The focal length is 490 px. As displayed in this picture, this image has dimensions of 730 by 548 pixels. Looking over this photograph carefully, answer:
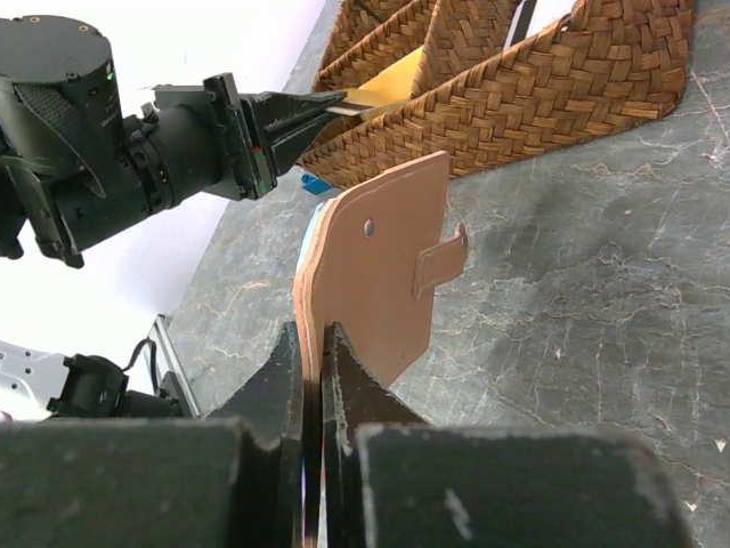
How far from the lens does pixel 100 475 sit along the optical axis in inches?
1.19

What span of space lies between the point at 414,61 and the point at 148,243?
1.918ft

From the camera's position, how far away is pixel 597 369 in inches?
8.96

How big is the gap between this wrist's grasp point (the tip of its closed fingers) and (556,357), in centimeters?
14.5

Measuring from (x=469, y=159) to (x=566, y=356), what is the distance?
14.1 cm

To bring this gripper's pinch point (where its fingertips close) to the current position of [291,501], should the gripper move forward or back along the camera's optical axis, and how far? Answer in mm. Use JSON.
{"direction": "back", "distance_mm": 97}

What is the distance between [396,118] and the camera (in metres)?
0.301

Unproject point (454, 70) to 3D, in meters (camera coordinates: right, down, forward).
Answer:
(0.055, -0.126, 0.311)

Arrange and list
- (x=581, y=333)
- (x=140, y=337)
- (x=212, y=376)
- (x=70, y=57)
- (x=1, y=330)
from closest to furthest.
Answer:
(x=70, y=57) → (x=581, y=333) → (x=212, y=376) → (x=1, y=330) → (x=140, y=337)

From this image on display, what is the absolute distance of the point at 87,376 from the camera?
0.498 metres

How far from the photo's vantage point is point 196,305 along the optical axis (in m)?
0.695

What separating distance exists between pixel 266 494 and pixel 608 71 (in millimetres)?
249

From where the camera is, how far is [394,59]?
38.7 cm

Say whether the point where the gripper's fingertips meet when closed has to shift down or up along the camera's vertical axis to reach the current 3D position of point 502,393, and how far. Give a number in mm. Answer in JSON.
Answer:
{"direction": "down", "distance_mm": 44}

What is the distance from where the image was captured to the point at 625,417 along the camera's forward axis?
0.692 feet

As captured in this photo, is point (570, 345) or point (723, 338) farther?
point (570, 345)

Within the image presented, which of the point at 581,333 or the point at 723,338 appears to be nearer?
the point at 723,338

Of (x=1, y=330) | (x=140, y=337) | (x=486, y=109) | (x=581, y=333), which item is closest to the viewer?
(x=581, y=333)

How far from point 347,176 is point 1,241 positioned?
24.0 cm

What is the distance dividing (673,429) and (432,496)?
0.205 metres

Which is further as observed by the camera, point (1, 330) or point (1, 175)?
point (1, 330)

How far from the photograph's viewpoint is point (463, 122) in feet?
0.944

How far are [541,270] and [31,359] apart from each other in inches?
18.74

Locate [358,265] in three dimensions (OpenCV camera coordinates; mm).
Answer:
(-2, -3, 160)

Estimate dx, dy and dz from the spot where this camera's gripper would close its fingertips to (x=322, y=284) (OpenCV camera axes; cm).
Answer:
(0.3, -1.4, -1.5)

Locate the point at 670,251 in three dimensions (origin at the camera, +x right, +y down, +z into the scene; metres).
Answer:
(0.131, -0.010, 0.224)

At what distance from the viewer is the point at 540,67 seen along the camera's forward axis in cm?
23.8
